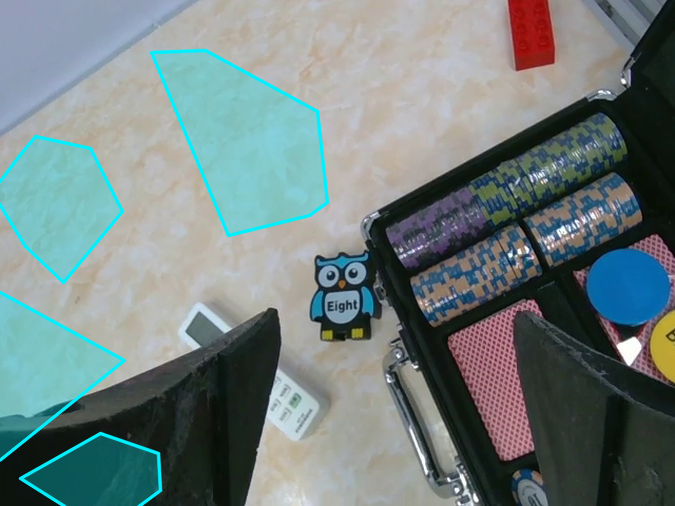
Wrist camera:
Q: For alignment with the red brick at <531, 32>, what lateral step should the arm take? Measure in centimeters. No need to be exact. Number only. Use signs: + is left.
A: -11
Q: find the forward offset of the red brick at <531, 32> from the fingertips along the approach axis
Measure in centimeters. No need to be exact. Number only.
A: 30
